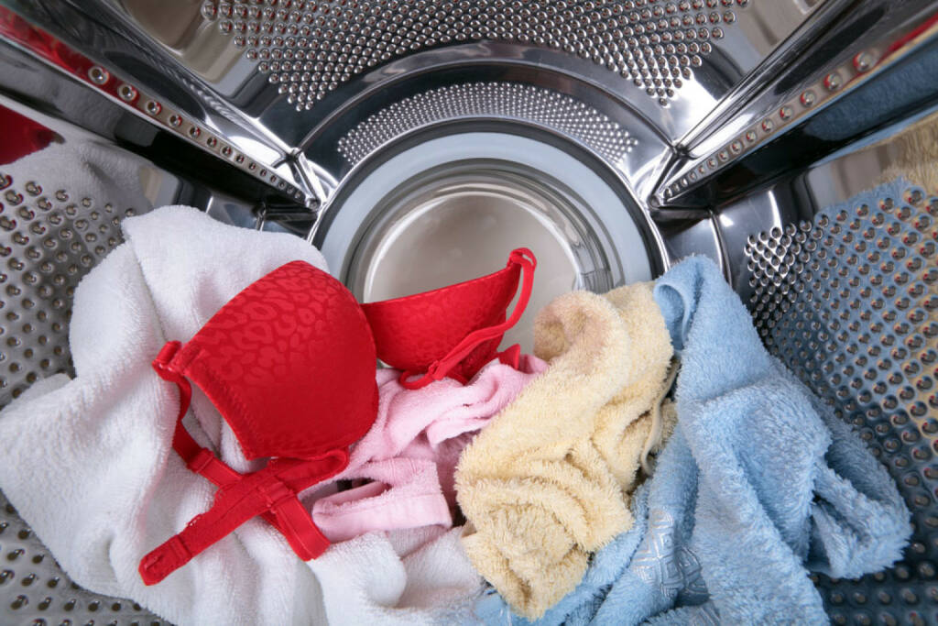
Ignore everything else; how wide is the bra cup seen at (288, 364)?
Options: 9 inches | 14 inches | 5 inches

5 inches

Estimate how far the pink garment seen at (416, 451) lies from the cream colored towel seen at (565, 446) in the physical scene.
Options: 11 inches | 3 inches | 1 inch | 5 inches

5 inches

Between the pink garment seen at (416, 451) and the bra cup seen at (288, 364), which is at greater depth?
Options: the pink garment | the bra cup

the pink garment

